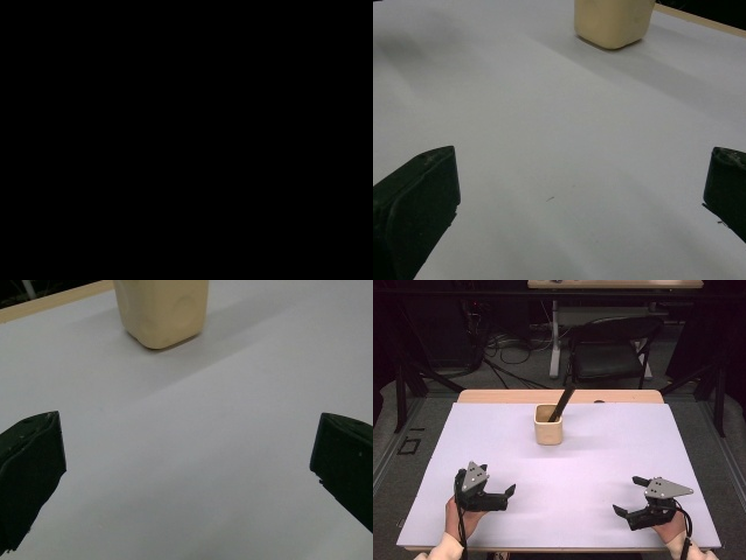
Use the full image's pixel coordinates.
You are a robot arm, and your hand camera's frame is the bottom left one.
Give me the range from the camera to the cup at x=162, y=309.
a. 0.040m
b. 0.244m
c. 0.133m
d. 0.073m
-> b. 0.244m
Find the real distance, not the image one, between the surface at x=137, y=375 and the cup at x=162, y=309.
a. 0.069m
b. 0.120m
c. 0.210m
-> a. 0.069m
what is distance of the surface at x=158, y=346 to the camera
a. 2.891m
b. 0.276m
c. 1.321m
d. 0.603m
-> b. 0.276m
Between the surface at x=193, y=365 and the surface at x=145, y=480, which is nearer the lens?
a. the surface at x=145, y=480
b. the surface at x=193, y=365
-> a. the surface at x=145, y=480
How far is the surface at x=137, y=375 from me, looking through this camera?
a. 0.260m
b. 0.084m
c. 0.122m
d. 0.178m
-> a. 0.260m
